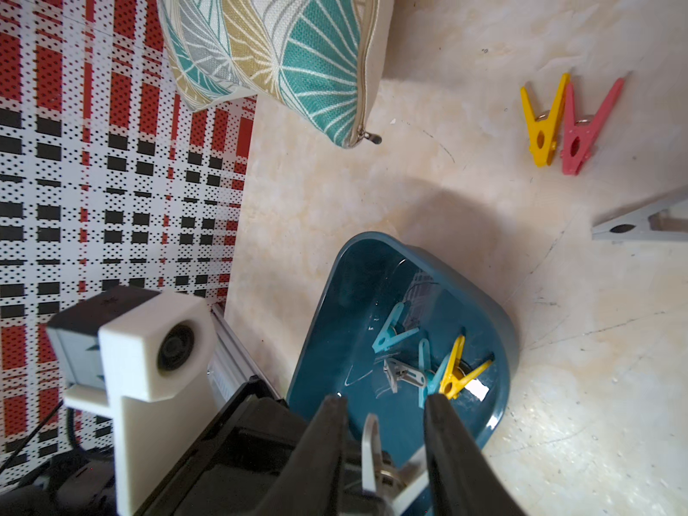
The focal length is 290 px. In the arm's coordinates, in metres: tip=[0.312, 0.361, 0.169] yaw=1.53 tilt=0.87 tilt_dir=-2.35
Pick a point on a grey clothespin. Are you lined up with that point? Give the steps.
Grey clothespin: pixel (370, 443)
Going straight down, the gripper lands at: (496, 363)
Error right in the picture ≈ -0.020 m
Error up in the picture ≈ -0.017 m
Picture right, in the arm's axes = (cos(yaw), sin(yaw)) = (cos(1.53), sin(1.53)) = (0.041, 0.999)
Picture up, in the arm's axes = (-sin(yaw), cos(yaw)) = (-0.999, 0.041)
Move = error right × picture right + error up × picture up = -0.020 × (0.041, 0.999) + (-0.017) × (-0.999, 0.041) = (0.016, -0.021) m
Target = tip + move = (0.312, 0.361) + (0.016, -0.021) = (0.328, 0.340) m
Length of the move = √(0.016² + (-0.021)²) = 0.026 m
Lined up (within 0.02 m)? 0.026 ≥ 0.02, so no
